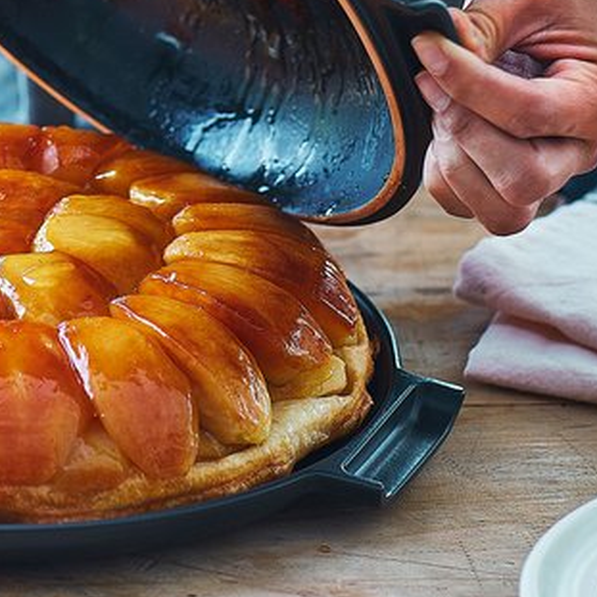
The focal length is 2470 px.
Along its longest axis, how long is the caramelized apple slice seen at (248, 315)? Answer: around 2.8 in
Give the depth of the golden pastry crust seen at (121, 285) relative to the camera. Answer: around 37.5 in
